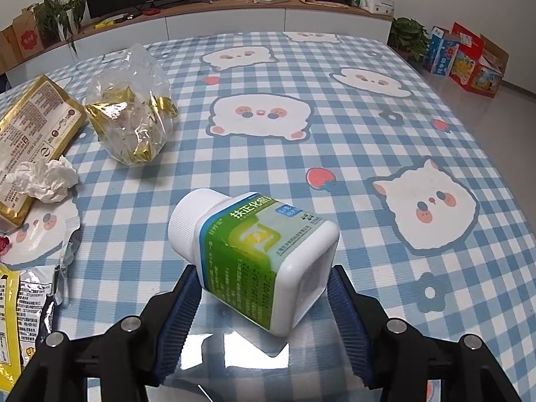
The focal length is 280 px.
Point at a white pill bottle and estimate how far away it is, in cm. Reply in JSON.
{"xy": [263, 254], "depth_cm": 8.8}
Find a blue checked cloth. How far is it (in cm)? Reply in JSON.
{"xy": [293, 392], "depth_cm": 12.0}
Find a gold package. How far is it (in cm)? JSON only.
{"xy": [46, 118], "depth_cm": 20.8}
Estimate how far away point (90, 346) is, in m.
0.06
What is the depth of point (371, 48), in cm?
40.6
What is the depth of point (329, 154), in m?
0.23
